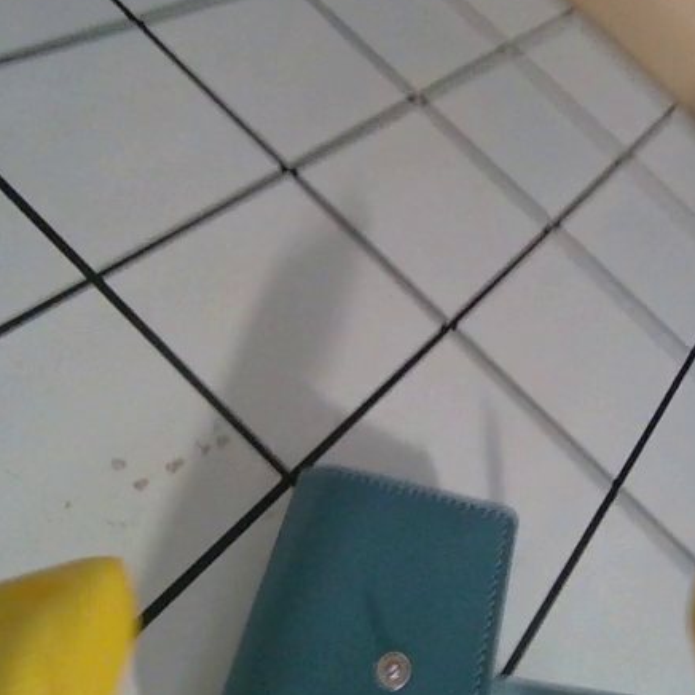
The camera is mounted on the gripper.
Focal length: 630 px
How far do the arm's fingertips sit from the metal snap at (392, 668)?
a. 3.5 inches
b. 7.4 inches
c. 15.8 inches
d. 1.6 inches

a

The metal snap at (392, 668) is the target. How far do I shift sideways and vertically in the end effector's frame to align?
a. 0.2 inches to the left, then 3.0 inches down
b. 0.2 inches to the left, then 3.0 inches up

a

